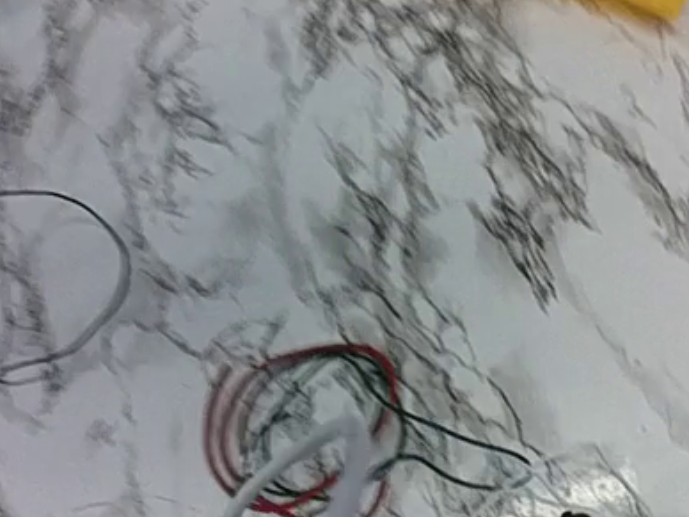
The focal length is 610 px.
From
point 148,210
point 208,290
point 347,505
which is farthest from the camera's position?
point 148,210

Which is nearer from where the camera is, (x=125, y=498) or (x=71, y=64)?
(x=125, y=498)

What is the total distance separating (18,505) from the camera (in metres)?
0.278

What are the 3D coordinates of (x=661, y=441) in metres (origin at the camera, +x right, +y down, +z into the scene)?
(0.151, 0.089, 0.258)

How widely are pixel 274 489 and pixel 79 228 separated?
7.79 inches

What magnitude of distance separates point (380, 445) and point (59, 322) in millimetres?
193

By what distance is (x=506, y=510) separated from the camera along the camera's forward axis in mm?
255

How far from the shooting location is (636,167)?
1.075 ft

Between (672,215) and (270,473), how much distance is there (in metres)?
0.255

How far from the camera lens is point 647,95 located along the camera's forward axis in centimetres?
35.1

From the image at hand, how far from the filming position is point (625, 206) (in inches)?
12.48

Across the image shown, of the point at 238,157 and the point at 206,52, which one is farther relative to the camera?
the point at 206,52

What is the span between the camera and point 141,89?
0.400 meters

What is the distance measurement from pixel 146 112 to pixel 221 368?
0.189 meters

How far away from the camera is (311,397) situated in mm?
291

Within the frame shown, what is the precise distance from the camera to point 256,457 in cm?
28.0

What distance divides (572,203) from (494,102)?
0.273 feet

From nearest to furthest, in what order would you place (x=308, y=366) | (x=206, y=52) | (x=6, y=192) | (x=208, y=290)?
(x=308, y=366) < (x=208, y=290) < (x=6, y=192) < (x=206, y=52)

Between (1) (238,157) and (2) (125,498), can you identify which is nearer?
(2) (125,498)

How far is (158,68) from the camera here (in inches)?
16.03

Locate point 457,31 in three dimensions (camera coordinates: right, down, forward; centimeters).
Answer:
(7.5, -15.4, 39.1)

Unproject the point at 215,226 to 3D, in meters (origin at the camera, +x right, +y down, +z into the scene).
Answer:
(-0.073, -0.018, 0.341)

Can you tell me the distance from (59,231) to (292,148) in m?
0.154
